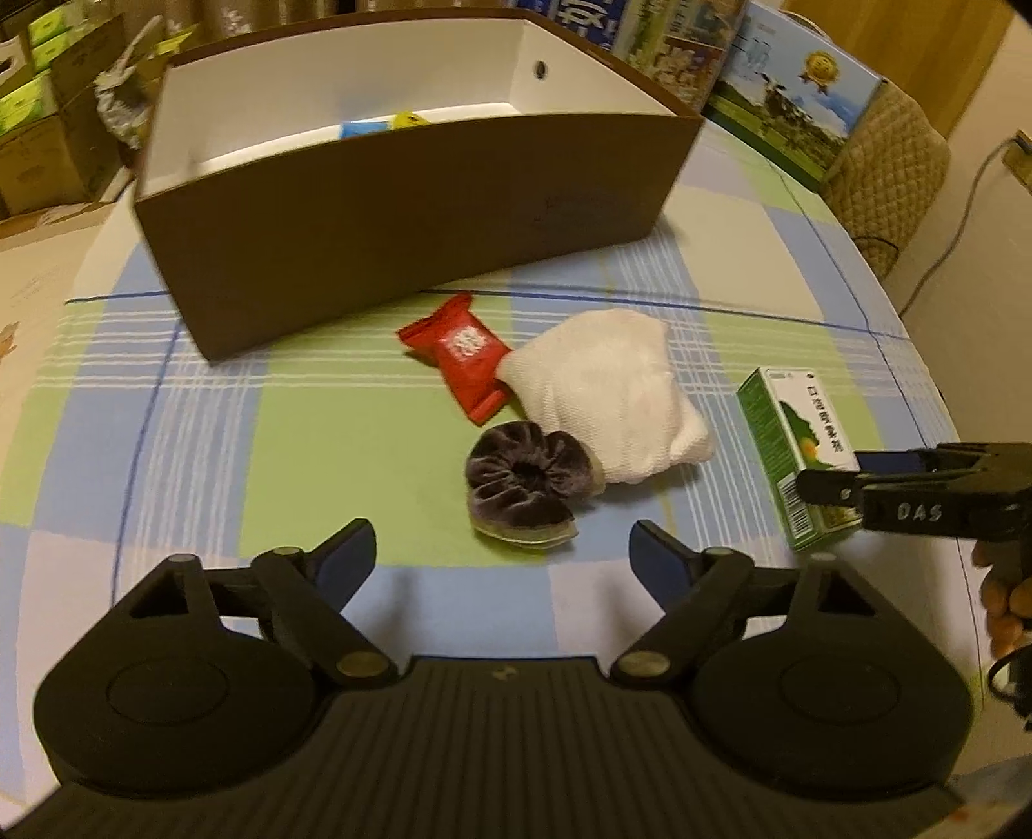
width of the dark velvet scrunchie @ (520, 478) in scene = 6 centimetres
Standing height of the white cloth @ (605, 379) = 6 centimetres
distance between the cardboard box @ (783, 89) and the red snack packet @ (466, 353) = 58 centimetres
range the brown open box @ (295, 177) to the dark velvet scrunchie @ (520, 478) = 17 centimetres
